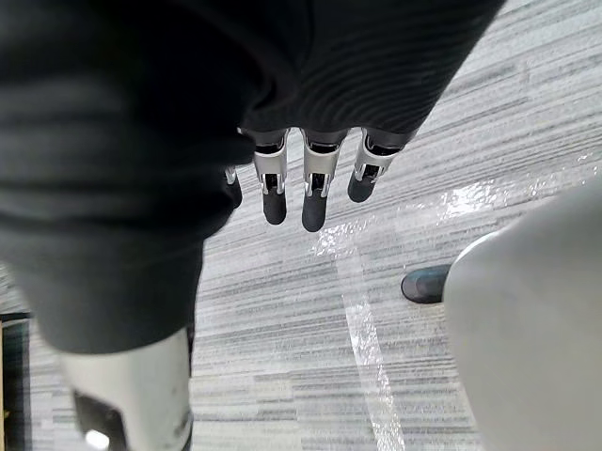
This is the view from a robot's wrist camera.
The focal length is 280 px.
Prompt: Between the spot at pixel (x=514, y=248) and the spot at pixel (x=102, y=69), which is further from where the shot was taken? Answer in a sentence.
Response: The spot at pixel (x=514, y=248) is farther.

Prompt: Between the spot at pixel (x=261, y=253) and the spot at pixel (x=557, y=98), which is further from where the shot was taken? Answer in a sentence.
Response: The spot at pixel (x=261, y=253) is farther.

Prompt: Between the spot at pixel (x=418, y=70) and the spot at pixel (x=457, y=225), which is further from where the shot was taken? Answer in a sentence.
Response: The spot at pixel (x=457, y=225) is farther.

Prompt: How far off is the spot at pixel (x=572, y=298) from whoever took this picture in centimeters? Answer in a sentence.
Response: The spot at pixel (x=572, y=298) sits about 12.7 centimeters away.

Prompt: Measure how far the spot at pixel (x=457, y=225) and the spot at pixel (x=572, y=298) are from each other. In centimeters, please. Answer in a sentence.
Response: I get 43.1 centimeters.

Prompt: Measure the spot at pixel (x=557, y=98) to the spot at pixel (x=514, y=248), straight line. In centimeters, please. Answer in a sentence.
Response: My estimate is 52.0 centimeters.

